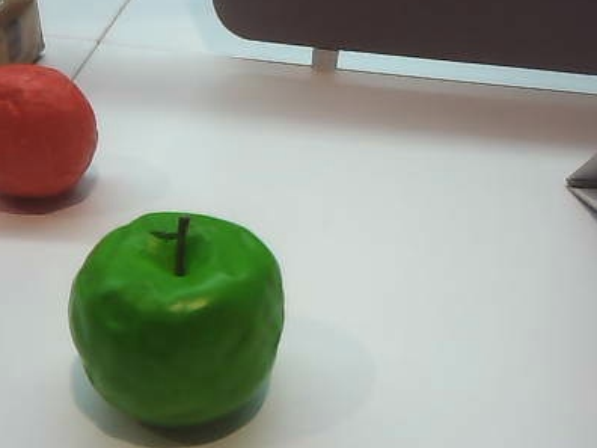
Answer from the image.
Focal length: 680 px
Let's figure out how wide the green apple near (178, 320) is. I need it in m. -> approx. 0.079 m
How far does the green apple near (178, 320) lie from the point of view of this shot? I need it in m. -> approx. 0.233 m
